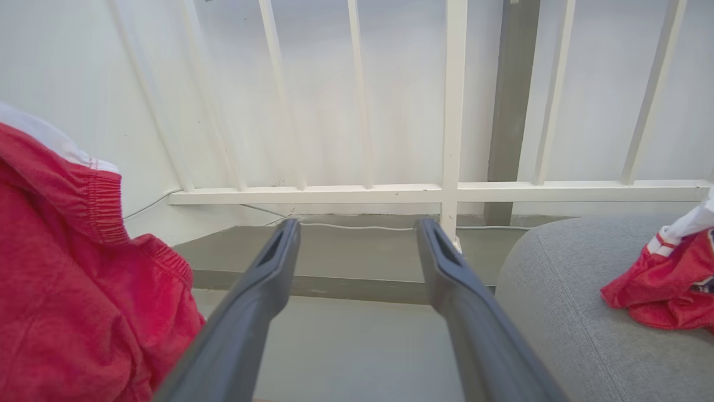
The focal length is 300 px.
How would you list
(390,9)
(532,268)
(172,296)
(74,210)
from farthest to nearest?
(390,9), (532,268), (172,296), (74,210)

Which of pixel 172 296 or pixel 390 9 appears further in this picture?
pixel 390 9

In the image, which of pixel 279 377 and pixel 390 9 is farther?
pixel 390 9

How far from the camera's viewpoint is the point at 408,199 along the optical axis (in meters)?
0.762

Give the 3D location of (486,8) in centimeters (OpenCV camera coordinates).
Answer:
(33.8, -50.1, 76.2)

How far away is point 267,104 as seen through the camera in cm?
99.0

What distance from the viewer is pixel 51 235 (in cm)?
16.3

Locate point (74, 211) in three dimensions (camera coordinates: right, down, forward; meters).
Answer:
(-0.167, 0.006, 0.162)

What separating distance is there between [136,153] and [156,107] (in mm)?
153

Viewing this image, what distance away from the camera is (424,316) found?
70.7cm

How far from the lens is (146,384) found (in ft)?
0.670

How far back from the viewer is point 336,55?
0.881m

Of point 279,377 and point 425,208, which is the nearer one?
point 279,377

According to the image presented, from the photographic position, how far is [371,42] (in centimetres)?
84.5

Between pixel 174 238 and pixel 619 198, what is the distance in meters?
1.264

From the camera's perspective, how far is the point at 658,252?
25.4 centimetres

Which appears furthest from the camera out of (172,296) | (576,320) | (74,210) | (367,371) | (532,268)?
(367,371)

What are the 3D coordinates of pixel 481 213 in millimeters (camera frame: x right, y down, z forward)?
(420, 43, 994)

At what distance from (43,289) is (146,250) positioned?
0.063m

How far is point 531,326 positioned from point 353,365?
1.270ft

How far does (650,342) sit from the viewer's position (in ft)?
0.818

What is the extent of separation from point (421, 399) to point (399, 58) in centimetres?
84.3

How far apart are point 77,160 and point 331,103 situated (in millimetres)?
844
